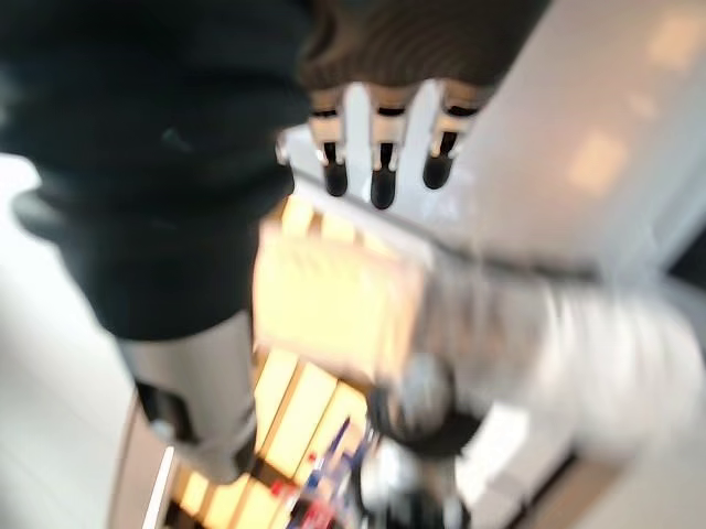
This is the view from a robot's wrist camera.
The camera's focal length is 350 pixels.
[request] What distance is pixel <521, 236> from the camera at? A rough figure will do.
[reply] 0.34 m.
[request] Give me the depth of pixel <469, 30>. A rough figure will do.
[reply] 0.07 m.
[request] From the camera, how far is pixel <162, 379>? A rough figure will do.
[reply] 0.07 m.
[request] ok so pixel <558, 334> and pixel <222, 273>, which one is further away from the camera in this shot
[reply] Pixel <558, 334>.
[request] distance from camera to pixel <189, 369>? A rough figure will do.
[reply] 0.07 m.
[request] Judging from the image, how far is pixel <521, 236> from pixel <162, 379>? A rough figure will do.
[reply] 0.35 m.
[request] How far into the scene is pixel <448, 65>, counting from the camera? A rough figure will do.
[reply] 0.07 m.
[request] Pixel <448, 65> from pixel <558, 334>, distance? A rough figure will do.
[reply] 0.13 m.
